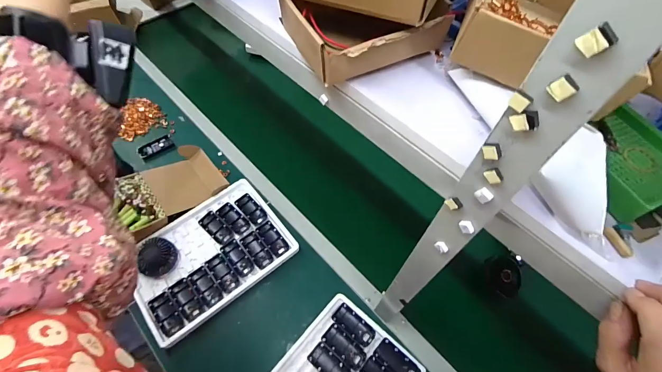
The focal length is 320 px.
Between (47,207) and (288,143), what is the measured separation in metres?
0.793

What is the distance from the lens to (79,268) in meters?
0.199

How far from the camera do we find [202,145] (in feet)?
3.115

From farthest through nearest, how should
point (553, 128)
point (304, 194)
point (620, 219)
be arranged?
point (304, 194)
point (620, 219)
point (553, 128)

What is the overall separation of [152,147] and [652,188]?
1072 mm

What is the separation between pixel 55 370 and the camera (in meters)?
0.171

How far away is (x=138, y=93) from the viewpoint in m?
1.076

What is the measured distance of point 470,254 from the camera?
767 mm

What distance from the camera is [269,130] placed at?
991 millimetres

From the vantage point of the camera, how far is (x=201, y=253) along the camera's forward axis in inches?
30.63

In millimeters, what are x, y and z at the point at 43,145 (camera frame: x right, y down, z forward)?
(-206, -29, 227)

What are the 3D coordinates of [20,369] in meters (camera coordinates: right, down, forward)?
(-0.160, 0.094, 0.163)

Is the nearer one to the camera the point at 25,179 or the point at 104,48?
the point at 25,179

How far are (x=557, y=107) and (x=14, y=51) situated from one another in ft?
1.154

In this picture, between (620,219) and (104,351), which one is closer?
(104,351)

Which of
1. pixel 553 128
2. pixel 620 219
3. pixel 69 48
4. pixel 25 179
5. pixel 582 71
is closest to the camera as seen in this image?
pixel 582 71

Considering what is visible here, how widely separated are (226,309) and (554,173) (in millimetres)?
689

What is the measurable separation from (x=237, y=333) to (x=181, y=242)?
26.7cm

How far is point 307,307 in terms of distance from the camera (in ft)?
2.370

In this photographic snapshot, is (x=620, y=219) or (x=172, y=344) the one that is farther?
(x=172, y=344)

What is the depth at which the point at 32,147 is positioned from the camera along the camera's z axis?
223 mm

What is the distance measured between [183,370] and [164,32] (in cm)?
117.6

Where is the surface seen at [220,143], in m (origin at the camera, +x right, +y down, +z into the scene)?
(-0.331, -0.128, 0.952)
